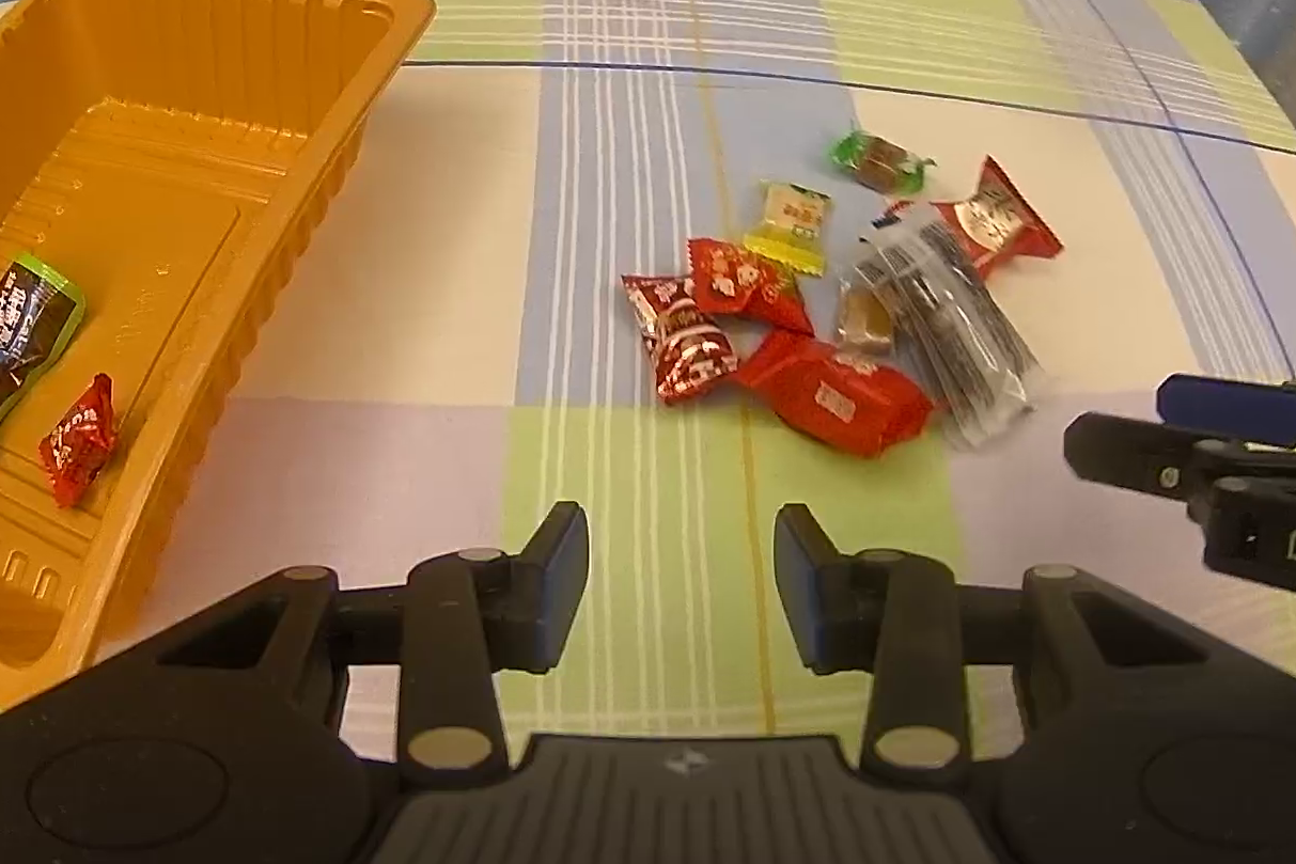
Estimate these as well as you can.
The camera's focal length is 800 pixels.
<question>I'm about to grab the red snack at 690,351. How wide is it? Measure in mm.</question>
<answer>I'd put it at 23 millimetres.</answer>
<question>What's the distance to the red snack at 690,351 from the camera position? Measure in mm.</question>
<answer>Its depth is about 259 millimetres.</answer>
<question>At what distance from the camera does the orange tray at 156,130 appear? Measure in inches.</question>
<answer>Looks like 11.6 inches.</answer>
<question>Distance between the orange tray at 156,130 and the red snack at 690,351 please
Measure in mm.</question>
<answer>Looks like 261 millimetres.</answer>
